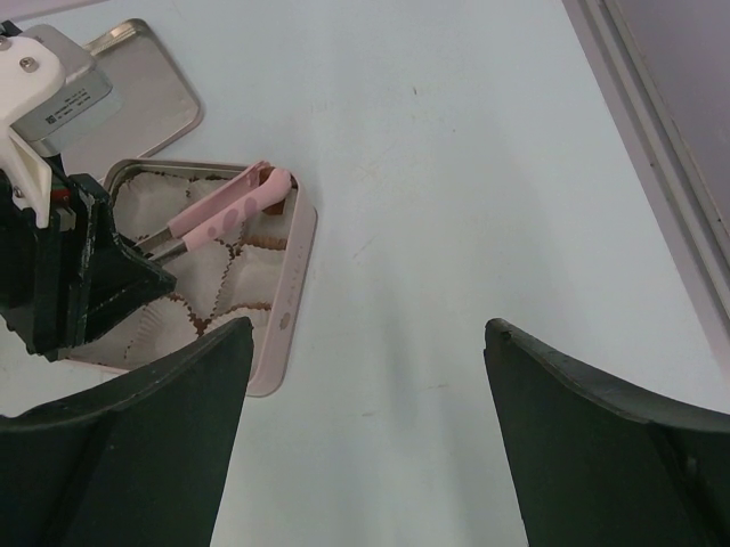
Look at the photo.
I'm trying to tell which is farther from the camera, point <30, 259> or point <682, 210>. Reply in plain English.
Out of point <30, 259> and point <682, 210>, the one further from the camera is point <682, 210>.
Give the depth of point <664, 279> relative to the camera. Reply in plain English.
Measured from the camera, point <664, 279> is 0.350 m away.
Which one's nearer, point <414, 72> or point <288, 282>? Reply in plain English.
In the depth comparison of point <414, 72> and point <288, 282>, the closer one is point <288, 282>.
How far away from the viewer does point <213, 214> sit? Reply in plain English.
Seen from the camera, point <213, 214> lies at a depth of 0.326 m.
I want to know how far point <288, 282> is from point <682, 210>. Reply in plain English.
Between point <288, 282> and point <682, 210>, the distance is 0.335 m.
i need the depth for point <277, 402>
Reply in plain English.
The z-distance from the camera to point <277, 402> is 0.359 m.
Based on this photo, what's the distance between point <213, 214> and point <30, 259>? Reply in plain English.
A string stretched from point <213, 214> to point <30, 259> would measure 0.135 m.
